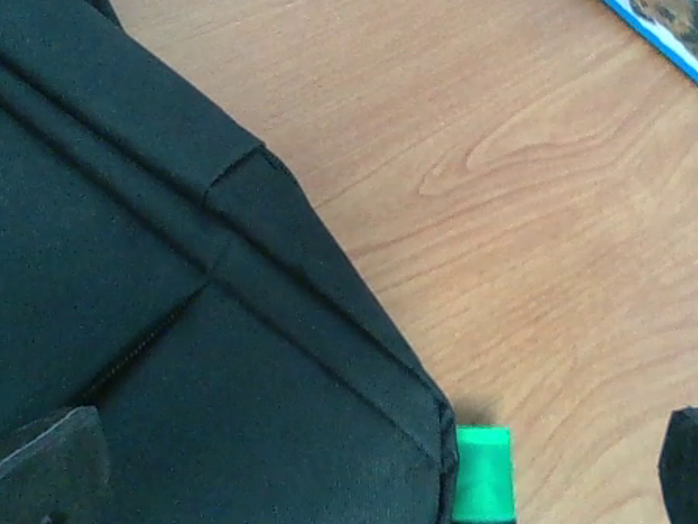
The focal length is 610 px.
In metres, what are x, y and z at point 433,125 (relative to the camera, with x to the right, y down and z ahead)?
(0.040, -0.064, 0.283)

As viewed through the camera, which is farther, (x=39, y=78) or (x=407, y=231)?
(x=407, y=231)

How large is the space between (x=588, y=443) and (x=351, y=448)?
0.124 meters

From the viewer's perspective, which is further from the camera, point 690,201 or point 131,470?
point 690,201

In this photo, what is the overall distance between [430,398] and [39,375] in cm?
11.3

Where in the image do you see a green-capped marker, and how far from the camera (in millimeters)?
(483,490), 223 millimeters

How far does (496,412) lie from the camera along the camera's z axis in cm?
24.9

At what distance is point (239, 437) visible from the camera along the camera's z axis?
0.174 metres

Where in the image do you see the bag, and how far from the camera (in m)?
(120, 318), 0.184 m

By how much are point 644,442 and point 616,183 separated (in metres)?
0.119

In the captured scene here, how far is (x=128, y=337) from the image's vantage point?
0.182m

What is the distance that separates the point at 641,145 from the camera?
0.296 m

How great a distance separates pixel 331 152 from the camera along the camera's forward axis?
27.1cm

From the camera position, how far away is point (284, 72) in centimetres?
27.9

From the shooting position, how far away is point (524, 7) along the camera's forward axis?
31.0cm

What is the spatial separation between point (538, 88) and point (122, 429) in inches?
9.46

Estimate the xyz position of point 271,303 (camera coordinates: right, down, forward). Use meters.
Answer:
(-0.023, 0.012, 0.189)

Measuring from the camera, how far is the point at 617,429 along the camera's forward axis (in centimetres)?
25.4
